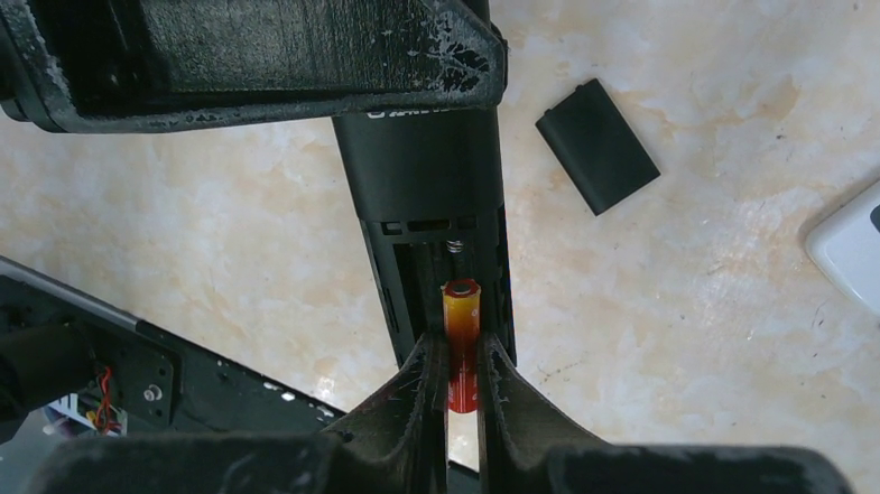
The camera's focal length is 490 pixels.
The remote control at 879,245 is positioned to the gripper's right.
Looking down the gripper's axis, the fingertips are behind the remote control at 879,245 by 7.3 cm.
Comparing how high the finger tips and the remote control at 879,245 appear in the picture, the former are lower.
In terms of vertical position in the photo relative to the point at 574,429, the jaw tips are further up.
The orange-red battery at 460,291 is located 2.2 cm from the end effector's fingertips.
